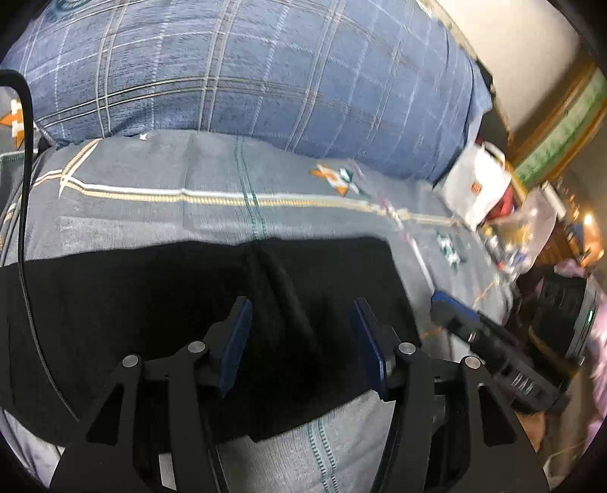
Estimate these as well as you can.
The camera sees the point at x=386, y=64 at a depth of 31.5 centimeters.
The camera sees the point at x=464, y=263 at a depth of 41.7 centimeters.
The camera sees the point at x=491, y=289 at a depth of 45.5 centimeters.
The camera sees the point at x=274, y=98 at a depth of 29.9 centimeters.
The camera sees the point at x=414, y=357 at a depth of 7.1 centimeters.
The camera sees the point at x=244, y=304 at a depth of 11.0 centimeters.
